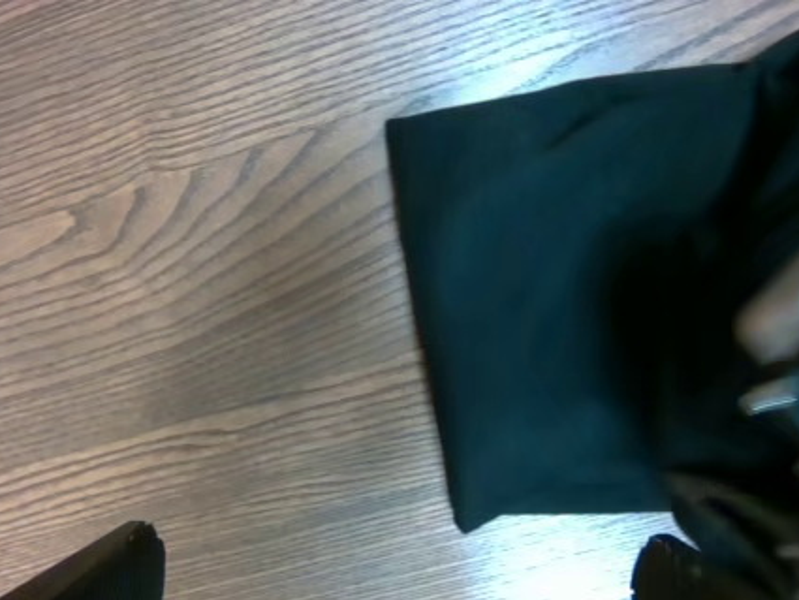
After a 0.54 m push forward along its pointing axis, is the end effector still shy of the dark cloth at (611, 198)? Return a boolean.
false

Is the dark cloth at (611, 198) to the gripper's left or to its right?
right

